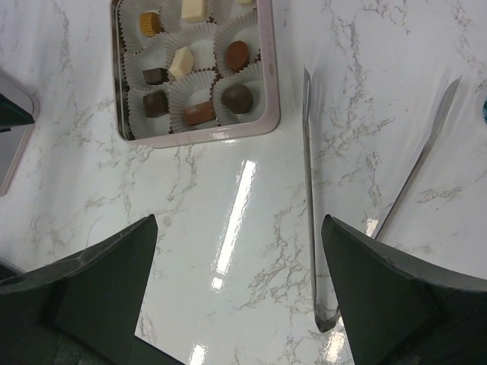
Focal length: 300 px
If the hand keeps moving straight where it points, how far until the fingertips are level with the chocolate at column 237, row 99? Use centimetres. 20 cm
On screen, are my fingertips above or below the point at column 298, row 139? below
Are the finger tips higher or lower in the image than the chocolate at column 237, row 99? lower
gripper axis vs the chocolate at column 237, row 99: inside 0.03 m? no
